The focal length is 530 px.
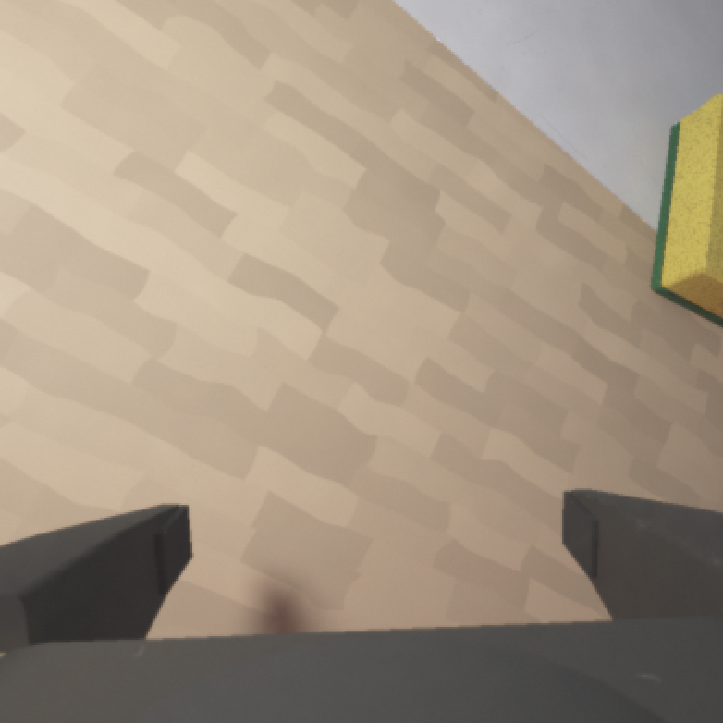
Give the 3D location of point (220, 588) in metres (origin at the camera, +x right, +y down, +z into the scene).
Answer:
(-0.047, 0.077, 0.181)

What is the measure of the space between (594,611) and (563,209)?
0.622ft

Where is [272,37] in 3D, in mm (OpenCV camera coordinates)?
(-37, -138, 231)

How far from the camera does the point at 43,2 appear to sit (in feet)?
0.661

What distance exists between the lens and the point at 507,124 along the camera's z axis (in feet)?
0.872

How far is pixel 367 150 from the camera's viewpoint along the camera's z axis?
235mm

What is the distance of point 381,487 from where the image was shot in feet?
0.677

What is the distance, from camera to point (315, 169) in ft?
0.737

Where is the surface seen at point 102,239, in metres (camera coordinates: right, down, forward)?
(-0.090, -0.043, 0.191)

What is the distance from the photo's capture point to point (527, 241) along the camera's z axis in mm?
255

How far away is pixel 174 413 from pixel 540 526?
156 millimetres

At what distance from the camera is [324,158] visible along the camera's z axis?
0.227 m

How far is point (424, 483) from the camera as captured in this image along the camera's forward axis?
8.36 inches

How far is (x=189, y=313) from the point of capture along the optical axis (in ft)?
0.643
